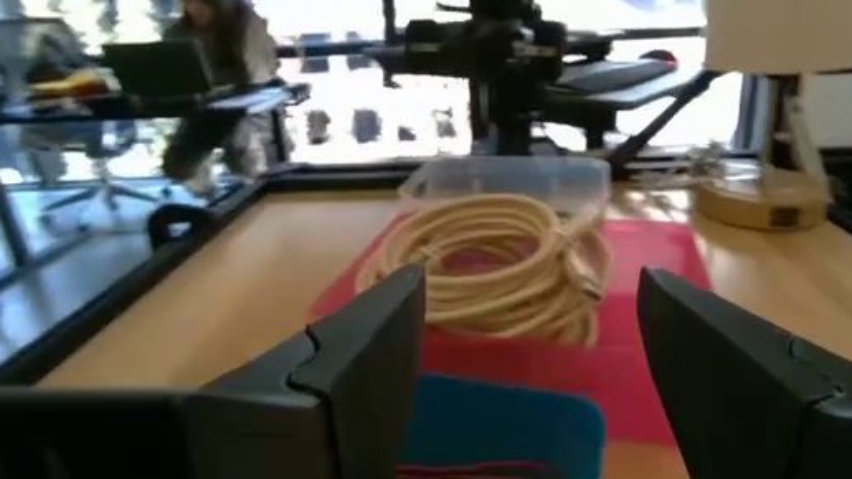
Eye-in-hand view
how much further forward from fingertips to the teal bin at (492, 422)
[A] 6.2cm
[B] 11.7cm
B
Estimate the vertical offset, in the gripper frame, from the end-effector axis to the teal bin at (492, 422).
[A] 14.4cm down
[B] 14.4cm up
A
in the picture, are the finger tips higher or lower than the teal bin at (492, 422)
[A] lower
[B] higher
B
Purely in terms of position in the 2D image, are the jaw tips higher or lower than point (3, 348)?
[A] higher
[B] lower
A
